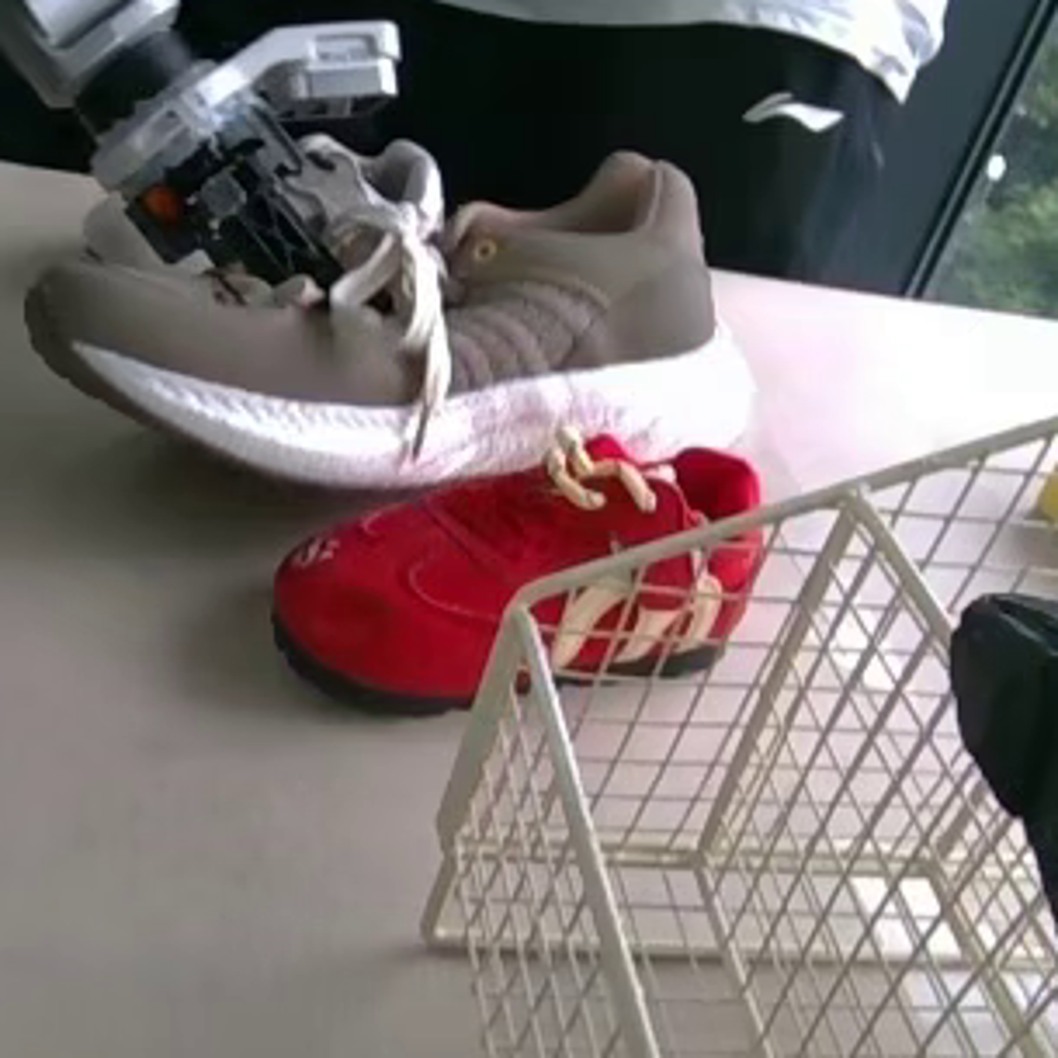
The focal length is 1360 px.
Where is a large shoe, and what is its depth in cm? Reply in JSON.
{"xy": [483, 331], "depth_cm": 43.3}
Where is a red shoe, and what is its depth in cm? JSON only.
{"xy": [393, 605], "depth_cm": 37.2}
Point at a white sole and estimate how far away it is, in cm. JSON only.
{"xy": [685, 400], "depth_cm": 46.3}
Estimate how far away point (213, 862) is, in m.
0.337
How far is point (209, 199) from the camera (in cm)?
45.0
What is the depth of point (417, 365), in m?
0.414
